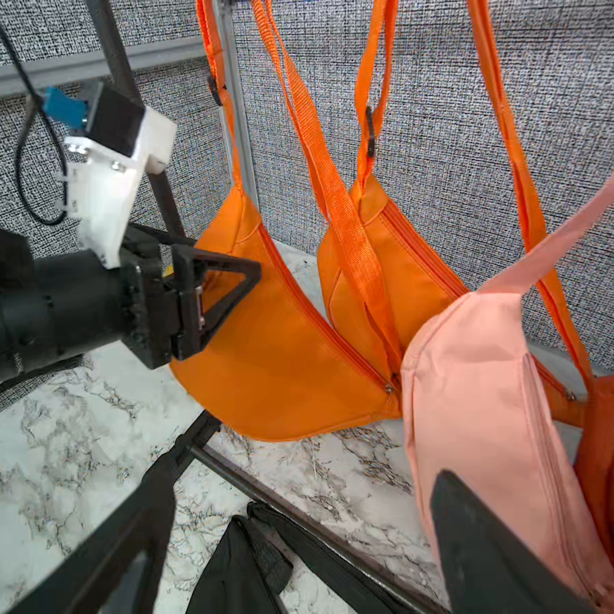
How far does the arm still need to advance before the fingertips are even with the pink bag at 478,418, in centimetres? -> To be level with the pink bag at 478,418, the gripper must still advance 13.4 centimetres.
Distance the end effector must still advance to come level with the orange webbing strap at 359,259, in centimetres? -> The forward distance from the fingertips along the gripper's axis to the orange webbing strap at 359,259 is 18.9 centimetres.
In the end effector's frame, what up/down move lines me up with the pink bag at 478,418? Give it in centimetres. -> The up/down offset of the pink bag at 478,418 from the tool axis, in the tool frame, is 10.5 centimetres down.
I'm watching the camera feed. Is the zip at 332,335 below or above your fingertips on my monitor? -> The zip at 332,335 appears above the fingertips in the picture.
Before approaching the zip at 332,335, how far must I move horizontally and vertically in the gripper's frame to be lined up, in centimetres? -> The alignment correction needed for the zip at 332,335 in the end effector's frame is 2.1 centimetres to the right and 6.7 centimetres down.
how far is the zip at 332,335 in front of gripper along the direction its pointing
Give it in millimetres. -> To be level with the zip at 332,335, the gripper must still advance 183 millimetres.
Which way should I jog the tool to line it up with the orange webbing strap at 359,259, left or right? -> To bring the tool in line with the orange webbing strap at 359,259, nudge it right.
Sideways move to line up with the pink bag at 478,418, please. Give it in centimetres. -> The side offset from the fingertips to the pink bag at 478,418 works out to 13.1 centimetres to the right.
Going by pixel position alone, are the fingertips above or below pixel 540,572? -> In the picture, the fingertips are above pixel 540,572.
